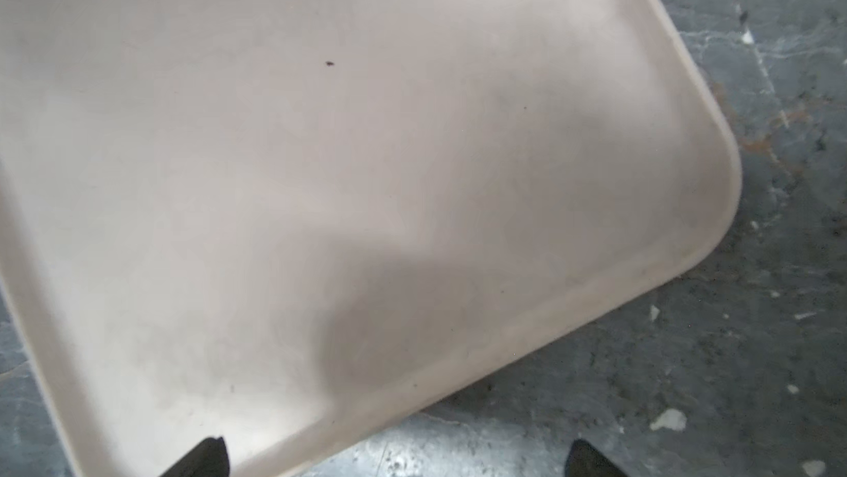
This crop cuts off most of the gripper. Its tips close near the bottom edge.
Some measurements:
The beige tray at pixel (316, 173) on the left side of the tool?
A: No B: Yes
B
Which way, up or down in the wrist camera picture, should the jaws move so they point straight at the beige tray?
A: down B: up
B
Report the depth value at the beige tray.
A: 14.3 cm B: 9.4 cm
A
